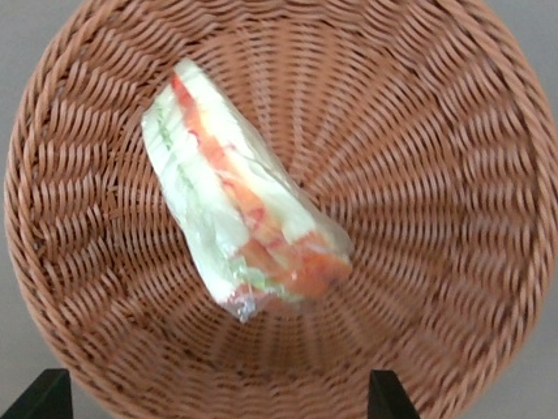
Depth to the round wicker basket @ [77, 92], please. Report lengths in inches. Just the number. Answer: 10.5
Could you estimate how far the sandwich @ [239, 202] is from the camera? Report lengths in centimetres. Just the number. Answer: 20.3
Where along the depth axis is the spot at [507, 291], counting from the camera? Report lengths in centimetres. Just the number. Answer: 27.5
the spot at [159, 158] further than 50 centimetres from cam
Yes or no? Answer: No.
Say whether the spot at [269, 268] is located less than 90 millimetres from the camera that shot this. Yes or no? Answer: No.
